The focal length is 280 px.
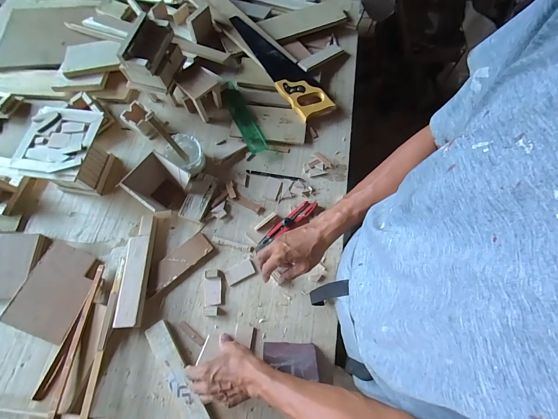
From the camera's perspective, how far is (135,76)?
0.681 meters

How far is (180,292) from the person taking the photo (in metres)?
0.593

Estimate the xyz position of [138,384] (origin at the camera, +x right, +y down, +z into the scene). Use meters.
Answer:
(-0.269, 0.334, 0.532)

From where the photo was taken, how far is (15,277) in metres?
0.600

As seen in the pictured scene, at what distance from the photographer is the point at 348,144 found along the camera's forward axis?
0.719m

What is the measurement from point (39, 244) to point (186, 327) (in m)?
0.403

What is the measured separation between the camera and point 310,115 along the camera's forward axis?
28.49 inches

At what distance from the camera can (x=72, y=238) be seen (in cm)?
65.3

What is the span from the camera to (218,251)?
624mm

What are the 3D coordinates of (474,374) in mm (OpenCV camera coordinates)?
(119, 100, 169)

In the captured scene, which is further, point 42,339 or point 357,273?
point 42,339

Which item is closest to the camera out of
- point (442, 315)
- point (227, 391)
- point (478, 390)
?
point (478, 390)

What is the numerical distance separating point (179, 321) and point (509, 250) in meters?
0.564

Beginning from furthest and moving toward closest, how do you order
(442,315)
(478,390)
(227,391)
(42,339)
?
(42,339) → (227,391) → (442,315) → (478,390)

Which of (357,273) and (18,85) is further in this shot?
(18,85)

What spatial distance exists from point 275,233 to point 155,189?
1.009 feet

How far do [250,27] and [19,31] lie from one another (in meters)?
0.763

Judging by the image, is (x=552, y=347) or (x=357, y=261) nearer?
(x=552, y=347)

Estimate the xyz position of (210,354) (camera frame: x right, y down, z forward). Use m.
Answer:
(-0.131, 0.278, 0.533)

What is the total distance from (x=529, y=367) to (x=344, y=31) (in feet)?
3.140

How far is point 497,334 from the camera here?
0.522 feet

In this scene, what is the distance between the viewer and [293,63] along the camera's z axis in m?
0.785

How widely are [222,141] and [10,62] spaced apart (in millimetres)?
755
